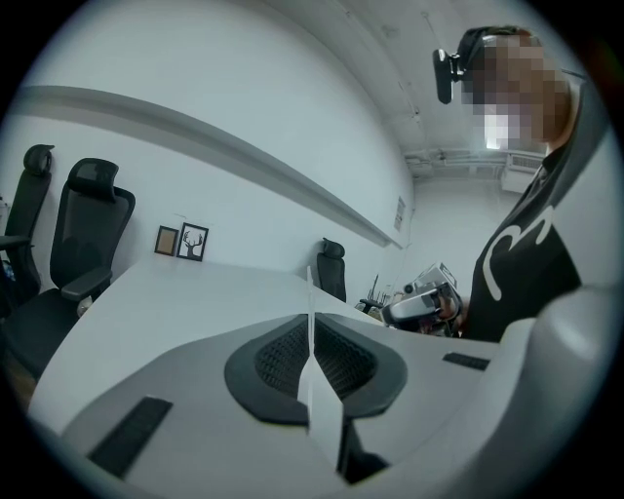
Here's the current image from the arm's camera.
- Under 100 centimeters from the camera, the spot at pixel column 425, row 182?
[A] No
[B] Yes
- A
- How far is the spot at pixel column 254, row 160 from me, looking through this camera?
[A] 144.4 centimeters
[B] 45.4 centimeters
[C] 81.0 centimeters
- C
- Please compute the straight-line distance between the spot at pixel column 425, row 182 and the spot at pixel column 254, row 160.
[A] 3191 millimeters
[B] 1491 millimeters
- A
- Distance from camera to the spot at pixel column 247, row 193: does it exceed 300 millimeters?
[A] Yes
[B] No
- A
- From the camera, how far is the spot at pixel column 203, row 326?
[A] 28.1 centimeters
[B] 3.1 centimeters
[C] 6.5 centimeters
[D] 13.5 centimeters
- A
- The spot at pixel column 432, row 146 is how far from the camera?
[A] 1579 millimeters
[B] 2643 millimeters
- A
